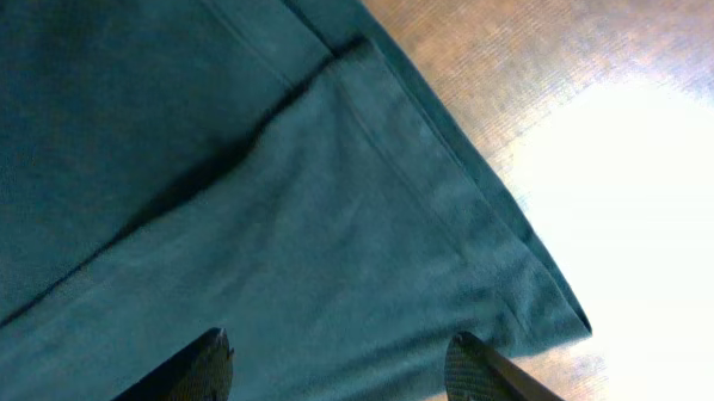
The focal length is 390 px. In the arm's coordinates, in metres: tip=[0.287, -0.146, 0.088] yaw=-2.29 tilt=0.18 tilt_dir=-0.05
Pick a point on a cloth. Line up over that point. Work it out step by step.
Cloth: pixel (228, 178)
Where the gripper would land: (361, 221)
Offset right in the image ≈ -0.066 m
Offset up in the image ≈ 0.019 m
Image right, in the arm's axes = (cos(yaw), sin(yaw)) = (cos(-2.29), sin(-2.29)) = (-0.659, -0.752)
Image up, in the arm's axes = (-sin(yaw), cos(yaw)) = (0.752, -0.659)
Move = offset right * image right + offset up * image up = -0.066 * (-0.659, -0.752) + 0.019 * (0.752, -0.659) = (0.058, 0.037) m
Goal = tip + move = (0.287, -0.146) + (0.058, 0.037) = (0.345, -0.109) m
Length of the move = sqrt(0.058^2 + 0.037^2) = 0.069 m
Already lined up (within 0.02 m)? 0.069 >= 0.02, so no
